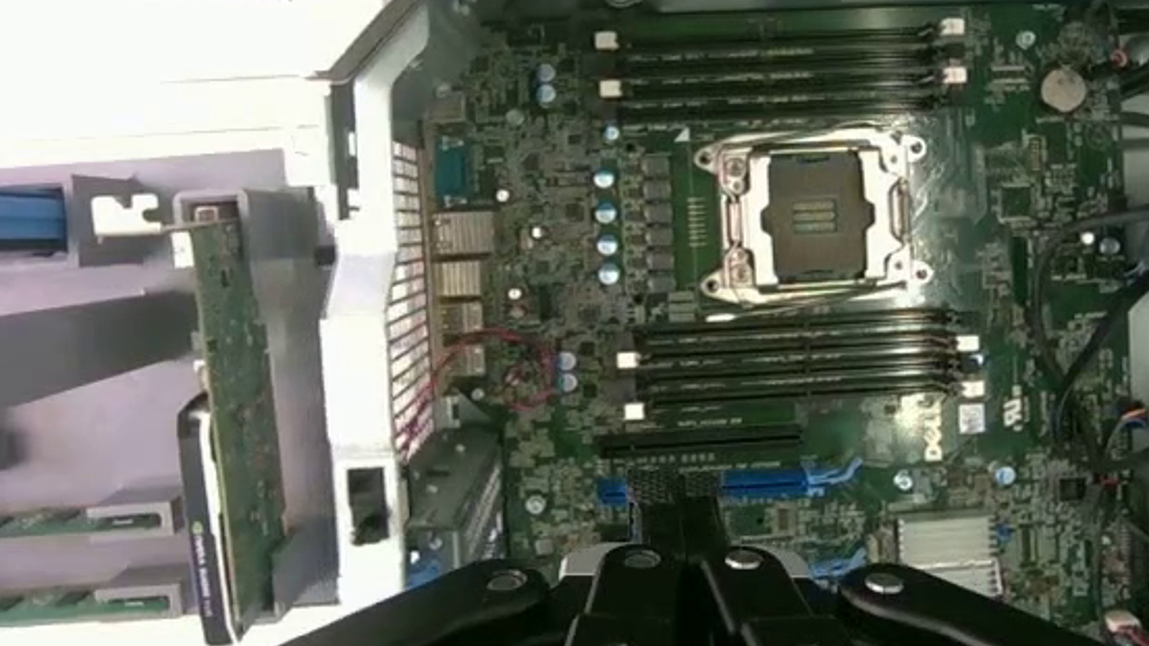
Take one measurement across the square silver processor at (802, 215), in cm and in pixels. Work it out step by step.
Actual size ≈ 8.3 cm
Opposite edges: (722, 219), (909, 210)
Size in the image = √((909 − 722)² + (219 − 210)²) = 187 px
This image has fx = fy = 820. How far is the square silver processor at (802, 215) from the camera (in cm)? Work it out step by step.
Distance = focal length × actual size ÷ size in the image = 820 × 8.3 ÷ 187 = 36.4 cm
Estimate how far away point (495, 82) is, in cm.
35.7
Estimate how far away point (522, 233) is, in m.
0.358
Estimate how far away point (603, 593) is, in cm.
9.7
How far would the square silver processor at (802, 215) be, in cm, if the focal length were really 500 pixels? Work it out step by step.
Distance = focal length × actual size ÷ size in the image = 500 × 8.3 ÷ 187 = 22.2 cm
